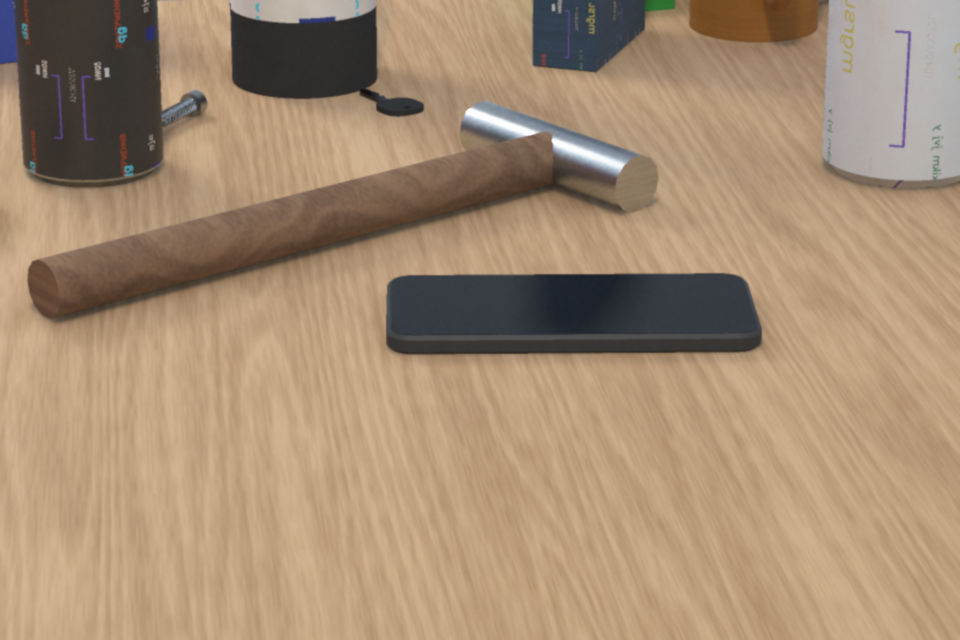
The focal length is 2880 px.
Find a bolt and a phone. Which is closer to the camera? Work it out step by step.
Bolt: pixel (185, 107), depth ≈ 142.9 cm
Phone: pixel (571, 314), depth ≈ 116.1 cm
Compare the depths: 116.1 < 142.9
Answer: phone
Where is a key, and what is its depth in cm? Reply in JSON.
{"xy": [393, 104], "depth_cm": 145.2}
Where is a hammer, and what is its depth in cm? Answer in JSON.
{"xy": [350, 210], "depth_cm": 125.3}
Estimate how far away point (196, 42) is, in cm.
157.1
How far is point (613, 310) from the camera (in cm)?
116.6
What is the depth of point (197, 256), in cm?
120.5
